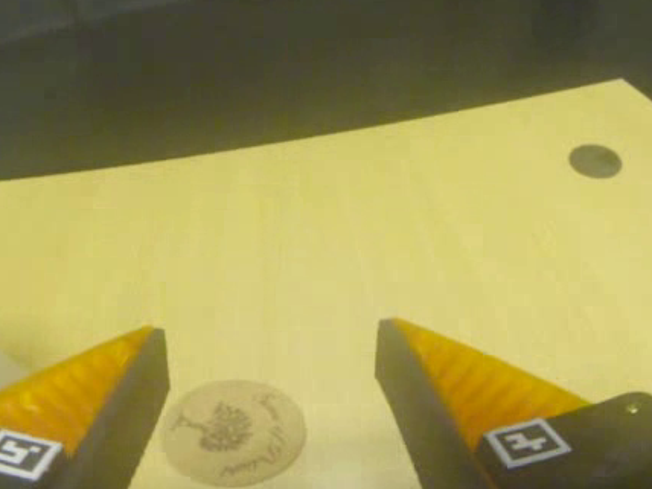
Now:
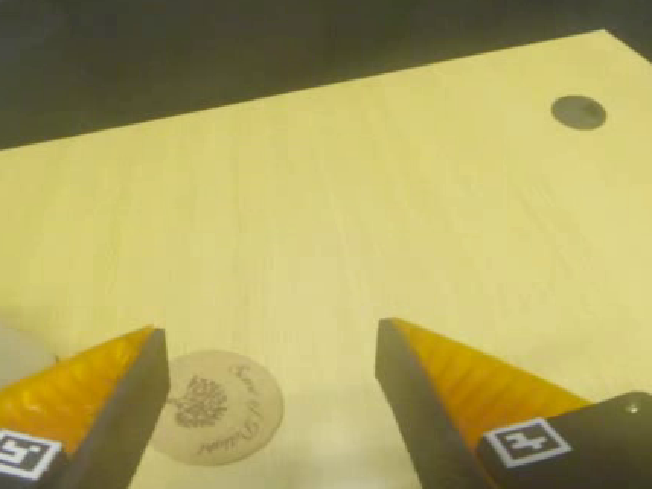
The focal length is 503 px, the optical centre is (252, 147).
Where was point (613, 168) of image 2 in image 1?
[626, 214]
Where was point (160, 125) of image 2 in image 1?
[188, 162]
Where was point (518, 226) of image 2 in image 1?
[534, 271]
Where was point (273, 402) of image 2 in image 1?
[296, 428]
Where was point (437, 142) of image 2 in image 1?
[458, 188]
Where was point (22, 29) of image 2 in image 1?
[54, 61]
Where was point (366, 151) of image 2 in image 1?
[389, 195]
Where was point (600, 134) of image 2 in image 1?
[615, 182]
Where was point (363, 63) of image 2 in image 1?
[387, 107]
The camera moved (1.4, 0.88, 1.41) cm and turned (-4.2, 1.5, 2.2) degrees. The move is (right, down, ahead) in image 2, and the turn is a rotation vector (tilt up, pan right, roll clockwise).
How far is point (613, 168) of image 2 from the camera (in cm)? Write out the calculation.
Same point in image 1: (626, 214)
Lens distortion: too large to triangulate
Depth ≈ 34.5 cm
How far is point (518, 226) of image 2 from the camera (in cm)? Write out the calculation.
Same point in image 1: (534, 271)
Lens distortion: too large to triangulate
Depth ≈ 33.2 cm
